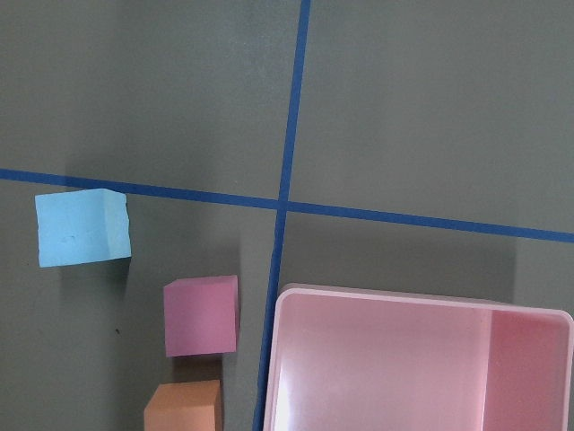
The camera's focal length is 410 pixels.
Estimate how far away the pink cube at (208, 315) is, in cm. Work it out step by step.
Physical span: about 6.2 cm
Opposite edges: (164, 317), (238, 314)
Span in pixels = sqrt((238 - 164)^2 + (317 - 314)^2) = 74 px
Depth = focal length * physical span / span in pixels = 410 * 6.2 / 74 = 34.4 cm
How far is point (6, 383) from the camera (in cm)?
40.1
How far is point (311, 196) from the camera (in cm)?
42.7
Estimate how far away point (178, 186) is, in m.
0.418
